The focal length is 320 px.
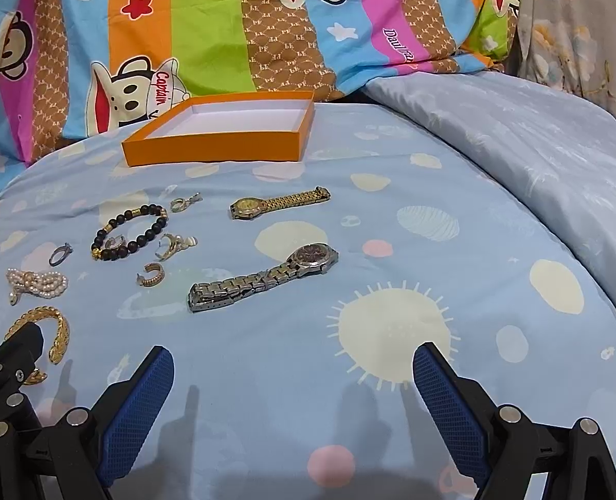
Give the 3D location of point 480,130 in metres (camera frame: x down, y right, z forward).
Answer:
(-0.145, 0.208, 0.324)

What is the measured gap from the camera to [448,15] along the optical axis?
1.996ft

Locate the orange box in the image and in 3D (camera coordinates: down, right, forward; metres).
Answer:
(216, 142), at (-0.111, -0.093, 0.304)

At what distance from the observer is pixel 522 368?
0.444 ft

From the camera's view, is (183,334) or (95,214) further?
(95,214)

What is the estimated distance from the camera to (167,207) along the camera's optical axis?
25.2 cm

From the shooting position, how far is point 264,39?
52.5cm

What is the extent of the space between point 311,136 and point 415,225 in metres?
0.200

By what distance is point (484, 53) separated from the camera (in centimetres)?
74.3

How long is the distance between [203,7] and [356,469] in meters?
0.742

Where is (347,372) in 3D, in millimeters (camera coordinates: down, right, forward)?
(57, 19, 141)

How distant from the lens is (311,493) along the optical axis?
9.9 centimetres

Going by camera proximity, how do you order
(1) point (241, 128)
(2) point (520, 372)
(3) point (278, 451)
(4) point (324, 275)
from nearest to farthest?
(3) point (278, 451) → (2) point (520, 372) → (4) point (324, 275) → (1) point (241, 128)

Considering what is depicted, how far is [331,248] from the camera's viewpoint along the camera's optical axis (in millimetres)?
201

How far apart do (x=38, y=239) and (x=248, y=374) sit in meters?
0.259

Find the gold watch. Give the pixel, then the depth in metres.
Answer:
(280, 202), 0.248 metres

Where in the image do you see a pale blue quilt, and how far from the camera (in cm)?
[550,150], 30.8 cm

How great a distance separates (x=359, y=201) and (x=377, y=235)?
0.045 meters

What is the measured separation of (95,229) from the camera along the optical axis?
0.766 feet

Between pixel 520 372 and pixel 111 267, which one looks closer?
pixel 520 372

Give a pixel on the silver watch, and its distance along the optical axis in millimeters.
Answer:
[265, 276], 185 millimeters
